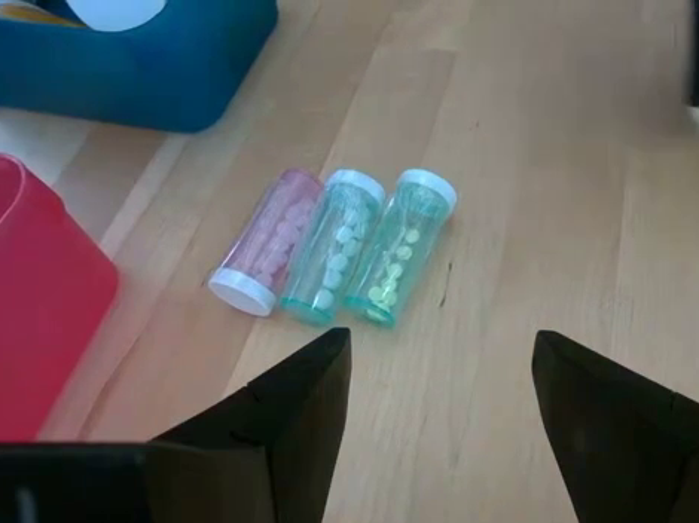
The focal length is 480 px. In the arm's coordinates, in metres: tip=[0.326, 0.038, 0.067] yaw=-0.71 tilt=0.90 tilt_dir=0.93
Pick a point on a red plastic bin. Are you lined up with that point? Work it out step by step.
Red plastic bin: at (17, 272)
Where the gripper would land if lowered vertically: (446, 435)
Gap right in the image: about -0.146 m
Gap up in the image: about 0.045 m
Image right, in the arm's axes = (cos(yaw), sin(yaw)) = (cos(-0.71), sin(-0.71)) = (0.758, -0.652)
Image up, in the arm's axes = (-sin(yaw), cos(yaw)) = (0.652, 0.758)
Move = gap right * image right + gap up * image up = -0.146 * (0.758, -0.652) + 0.045 * (0.652, 0.758) = (-0.081, 0.129) m
New position = tip + move = (0.326, 0.038) + (-0.081, 0.129) = (0.245, 0.167) m
Length of the move = sqrt((-0.081)^2 + 0.129^2) = 0.152 m
Lined up (within 0.02 m)? 0.152 >= 0.02, so no
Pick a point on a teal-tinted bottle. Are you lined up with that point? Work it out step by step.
Teal-tinted bottle: at (420, 207)
Where the gripper would land if lowered vertically: (446, 435)
Gap right in the image: about -0.007 m
Gap up in the image: about 0.086 m
Image right, in the arm's axes = (cos(yaw), sin(yaw)) = (cos(-0.71), sin(-0.71)) = (0.758, -0.652)
Image up, in the arm's axes = (-sin(yaw), cos(yaw)) = (0.652, 0.758)
Move = gap right * image right + gap up * image up = -0.007 * (0.758, -0.652) + 0.086 * (0.652, 0.758) = (0.051, 0.070) m
New position = tip + move = (0.326, 0.038) + (0.051, 0.070) = (0.377, 0.108) m
Length of the move = sqrt(0.051^2 + 0.070^2) = 0.087 m
Lined up (within 0.02 m)? 0.087 >= 0.02, so no
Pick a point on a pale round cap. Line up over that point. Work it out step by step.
Pale round cap: at (244, 294)
Where the gripper would land if lowered vertically: (446, 435)
Gap right in the image: about -0.077 m
Gap up in the image: about 0.050 m
Image right, in the arm's axes = (cos(yaw), sin(yaw)) = (cos(-0.71), sin(-0.71)) = (0.758, -0.652)
Image up, in the arm's axes = (-sin(yaw), cos(yaw)) = (0.652, 0.758)
Move = gap right * image right + gap up * image up = -0.077 * (0.758, -0.652) + 0.050 * (0.652, 0.758) = (-0.026, 0.088) m
New position = tip + move = (0.326, 0.038) + (-0.026, 0.088) = (0.300, 0.126) m
Length of the move = sqrt((-0.026)^2 + 0.088^2) = 0.092 m
Lined up already (within 0.02 m)? 0.092 >= 0.02, so no
